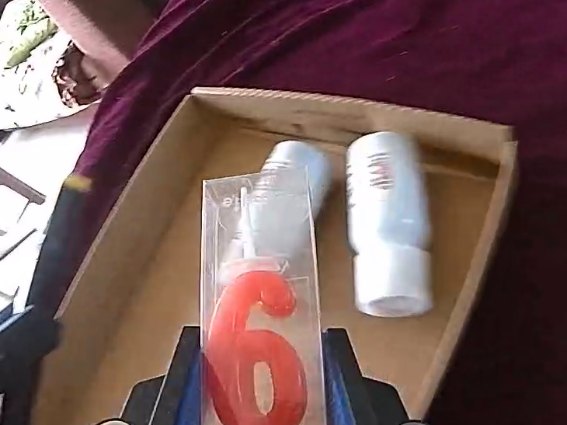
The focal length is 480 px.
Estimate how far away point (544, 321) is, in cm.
16.2
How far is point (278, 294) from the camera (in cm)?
10.8
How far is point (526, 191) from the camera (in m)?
0.188
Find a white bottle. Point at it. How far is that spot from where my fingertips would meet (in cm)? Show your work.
Where the fingertips would meet: pixel (263, 356), depth ≈ 12.9 cm
White bottle: pixel (390, 228), depth ≈ 18.0 cm
Forward = object depth − fingertip depth = 18.0 − 12.9 = 5.1 cm
Right of the fingertips ≈ 4.9 cm
Down from the fingertips ≈ -3.5 cm
Total distance = √(forward² + right² + down²) = √(5.1² + 4.9² + (-3.5)²) = 7.9 cm
